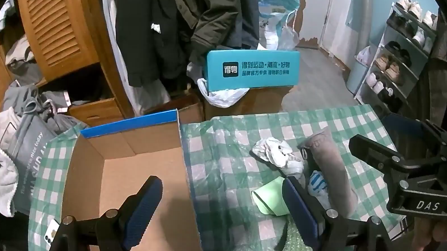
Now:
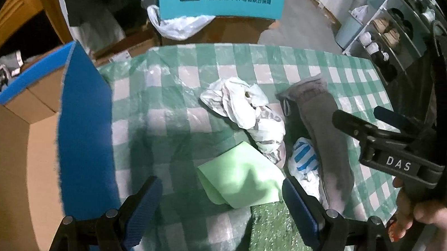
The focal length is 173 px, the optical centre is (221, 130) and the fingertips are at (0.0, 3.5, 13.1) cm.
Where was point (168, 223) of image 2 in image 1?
[235, 225]
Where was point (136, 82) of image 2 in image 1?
[208, 140]
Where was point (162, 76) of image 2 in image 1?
[225, 137]
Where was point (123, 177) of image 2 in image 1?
[202, 199]
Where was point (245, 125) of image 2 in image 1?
[279, 165]
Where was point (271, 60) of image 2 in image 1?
[293, 122]
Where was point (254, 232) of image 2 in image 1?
[288, 233]
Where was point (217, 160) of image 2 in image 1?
[264, 187]
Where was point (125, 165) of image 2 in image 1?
[204, 192]
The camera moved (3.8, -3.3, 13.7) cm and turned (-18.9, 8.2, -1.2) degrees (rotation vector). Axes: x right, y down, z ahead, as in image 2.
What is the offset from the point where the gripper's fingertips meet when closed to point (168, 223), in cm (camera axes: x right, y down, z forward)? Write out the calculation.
In image 1: (235, 225)
Lens distortion: large, but it has little effect on this depth
Corrected for the turn = (235, 225) rotated by (18.9, -8.2, 1.2) degrees = (209, 160)
Shift in y = 160 − 223 = -63 px
Pixels from centre = 160 − 130 = 30 px
Depth = (focal length × move down − pixels from centre × move ahead) ÷ shift = (173 × (-3.3) − 30 × 13.7) ÷ (-63) = (-570.9 − 411) ÷ (-63) = -981.9 ÷ (-63) = 15.6 cm
Right of the camera ≈ -5.5 cm
Down from the camera ≈ 9.8 cm
From the fingertips = (right, down, depth) − fingertips = (-5.5, 9.8, 15.6) − (0.0, 3.5, 13.1) = (-5.5, 6.3, 2.5) cm
Between the fingers? no
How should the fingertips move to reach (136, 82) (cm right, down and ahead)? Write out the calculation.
In image 1: (208, 140)
Lens distortion: too large to triangulate
Depth by eye ≈ 21.7 cm
Right of the camera ≈ -11.9 cm
Down from the camera ≈ -6.7 cm
From the fingertips = (right, down, depth) − fingertips = (-11.9, -6.7, 21.7) − (0.0, 3.5, 13.1) = (-11.9, -10.2, 8.6) cm
Between the fingers? no
